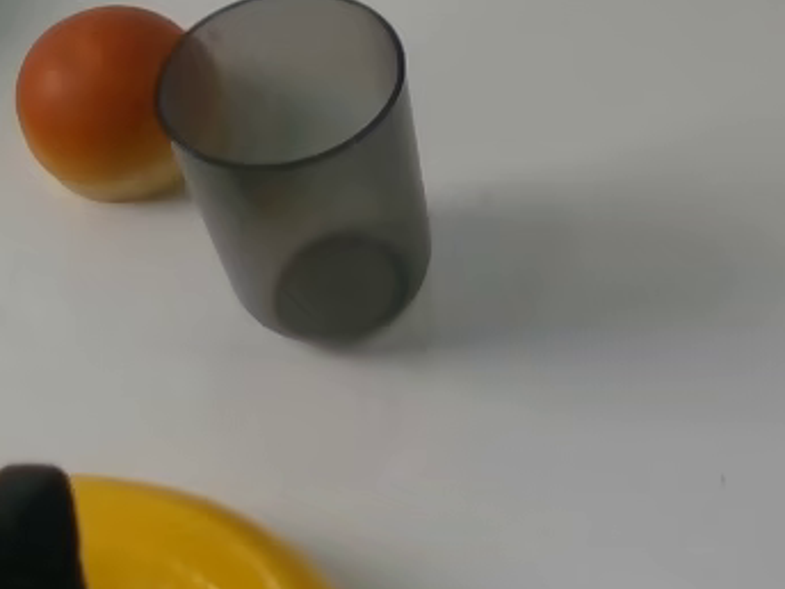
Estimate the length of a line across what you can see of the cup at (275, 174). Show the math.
Actual size: about 6.7 cm
Endpoints: (188, 187), (418, 153)
Size in the image = sqrt((418 - 188)^2 + (187 - 153)^2) = 232 px
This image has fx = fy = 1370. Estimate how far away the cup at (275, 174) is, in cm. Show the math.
Depth = focal length * actual size / size in the image = 1370 * 6.7 / 232 = 39.6 cm
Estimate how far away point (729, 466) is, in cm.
40.8
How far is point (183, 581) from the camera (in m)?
0.357
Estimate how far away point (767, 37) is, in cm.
52.8
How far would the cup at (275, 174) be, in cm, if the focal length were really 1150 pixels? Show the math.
Depth = focal length * actual size / size in the image = 1150 * 6.7 / 232 = 33.2 cm
